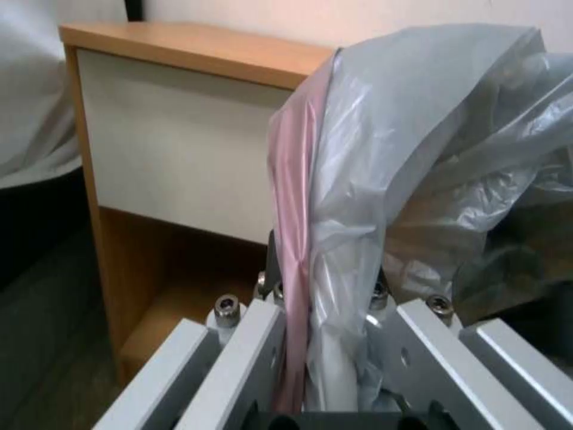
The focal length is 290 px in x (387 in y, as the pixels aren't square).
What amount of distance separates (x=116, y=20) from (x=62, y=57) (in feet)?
0.59

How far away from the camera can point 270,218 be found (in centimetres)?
36.6

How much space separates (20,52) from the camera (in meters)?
0.34

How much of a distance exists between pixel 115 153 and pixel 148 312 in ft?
0.92

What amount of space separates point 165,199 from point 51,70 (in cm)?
19.1

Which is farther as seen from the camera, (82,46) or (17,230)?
(17,230)

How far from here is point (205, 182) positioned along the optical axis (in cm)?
36.1

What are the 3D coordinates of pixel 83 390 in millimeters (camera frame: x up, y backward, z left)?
(-230, -506, 356)

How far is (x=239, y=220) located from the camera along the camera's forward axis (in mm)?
376

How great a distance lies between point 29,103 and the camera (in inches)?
14.01

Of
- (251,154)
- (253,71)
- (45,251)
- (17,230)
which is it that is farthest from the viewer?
(45,251)

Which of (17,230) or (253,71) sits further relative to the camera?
(17,230)

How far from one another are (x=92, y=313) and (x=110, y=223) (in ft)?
0.88

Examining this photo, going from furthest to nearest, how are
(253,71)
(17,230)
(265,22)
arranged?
1. (265,22)
2. (17,230)
3. (253,71)

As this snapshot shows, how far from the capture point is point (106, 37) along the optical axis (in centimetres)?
29.4

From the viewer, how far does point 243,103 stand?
0.31m

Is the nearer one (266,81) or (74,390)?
(266,81)

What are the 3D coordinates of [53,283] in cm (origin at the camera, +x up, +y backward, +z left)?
(-8.6, -49.0, 39.7)

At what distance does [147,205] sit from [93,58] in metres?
0.14

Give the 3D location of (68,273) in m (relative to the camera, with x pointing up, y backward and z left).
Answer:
(-0.079, -0.525, 0.397)

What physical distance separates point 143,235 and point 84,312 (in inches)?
7.97

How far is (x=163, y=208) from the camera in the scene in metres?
0.39

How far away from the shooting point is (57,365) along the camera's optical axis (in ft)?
1.72
